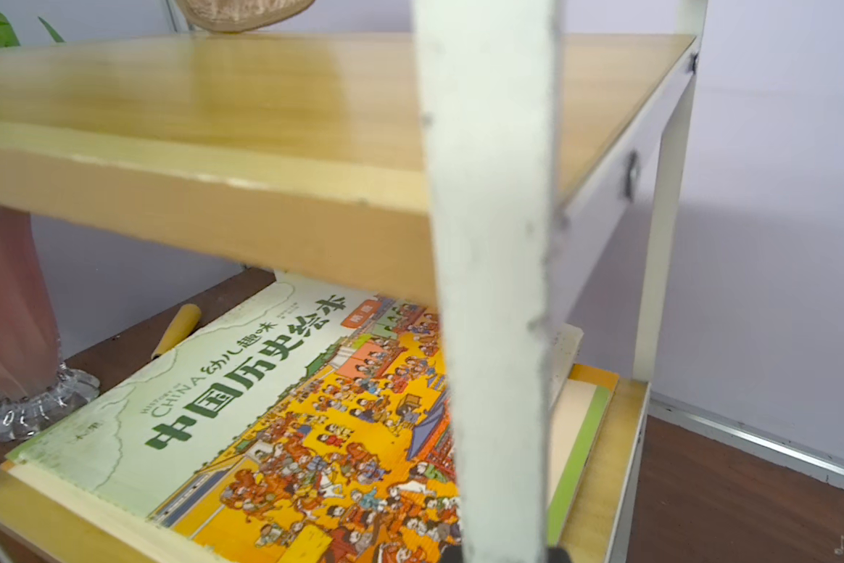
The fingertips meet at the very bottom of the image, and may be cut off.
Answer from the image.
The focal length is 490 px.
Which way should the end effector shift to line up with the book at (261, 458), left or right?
left
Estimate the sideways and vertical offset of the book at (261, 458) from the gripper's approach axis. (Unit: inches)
left by 4.2 in, down by 3.7 in
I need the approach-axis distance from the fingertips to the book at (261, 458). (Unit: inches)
approximately 4.5 in
